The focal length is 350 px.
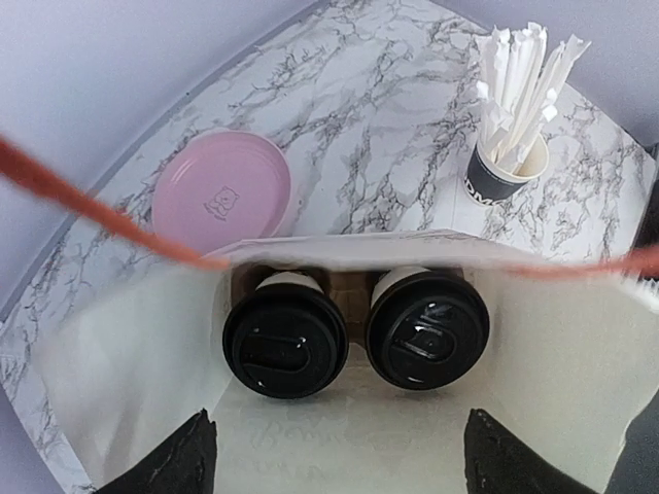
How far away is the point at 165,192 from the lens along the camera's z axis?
0.440 meters

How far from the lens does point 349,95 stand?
49.6 cm

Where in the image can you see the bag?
(103, 359)

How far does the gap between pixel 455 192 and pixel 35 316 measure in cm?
68.1

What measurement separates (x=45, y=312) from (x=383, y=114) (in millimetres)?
619

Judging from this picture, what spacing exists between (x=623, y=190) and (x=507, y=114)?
15.50 inches

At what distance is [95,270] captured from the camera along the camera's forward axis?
1.428 ft

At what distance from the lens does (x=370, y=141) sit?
0.469 meters

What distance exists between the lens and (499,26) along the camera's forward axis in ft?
1.892

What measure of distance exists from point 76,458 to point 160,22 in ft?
2.168

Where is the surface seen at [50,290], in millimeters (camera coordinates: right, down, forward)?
(-460, 59, 430)

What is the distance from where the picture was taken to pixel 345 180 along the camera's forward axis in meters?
0.453

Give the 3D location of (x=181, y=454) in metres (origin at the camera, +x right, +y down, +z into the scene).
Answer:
(-0.039, 0.050, 0.071)

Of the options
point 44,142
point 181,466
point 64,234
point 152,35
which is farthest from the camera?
point 64,234

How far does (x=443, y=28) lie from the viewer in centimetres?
54.5

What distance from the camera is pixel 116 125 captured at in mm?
457

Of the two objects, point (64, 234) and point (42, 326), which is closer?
point (42, 326)
